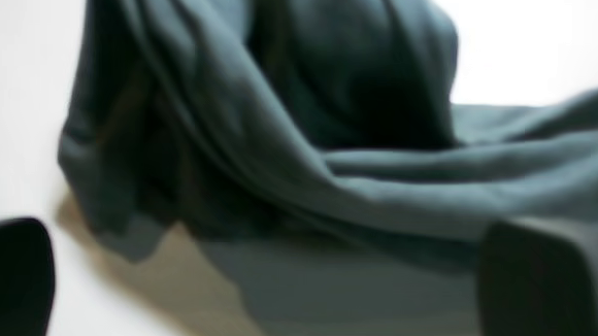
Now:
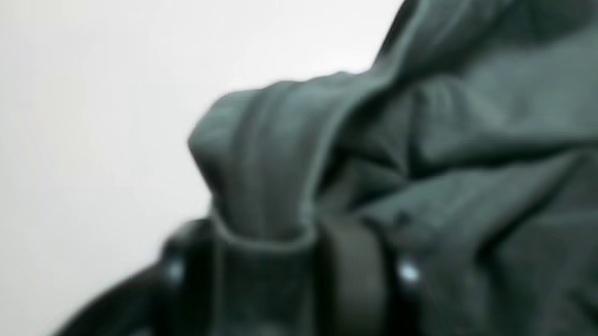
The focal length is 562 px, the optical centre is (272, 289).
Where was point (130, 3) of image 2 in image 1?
out of view
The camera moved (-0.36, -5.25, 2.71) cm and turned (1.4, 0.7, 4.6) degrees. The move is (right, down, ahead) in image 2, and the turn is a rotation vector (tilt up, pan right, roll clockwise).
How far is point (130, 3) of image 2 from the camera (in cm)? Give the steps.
Match in image 1: out of view, so can't triangulate
Estimated depth ≈ 28.2 cm
